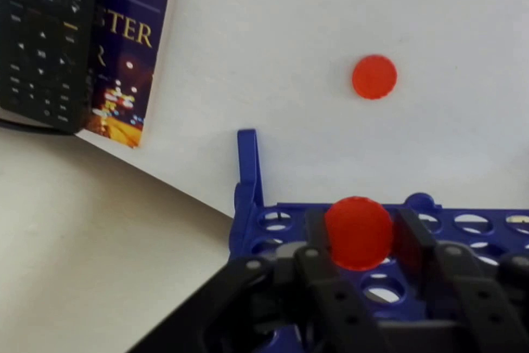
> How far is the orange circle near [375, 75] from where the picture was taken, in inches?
11.3 in
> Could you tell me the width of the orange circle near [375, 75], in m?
0.032 m
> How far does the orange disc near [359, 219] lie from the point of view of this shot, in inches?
6.4 in
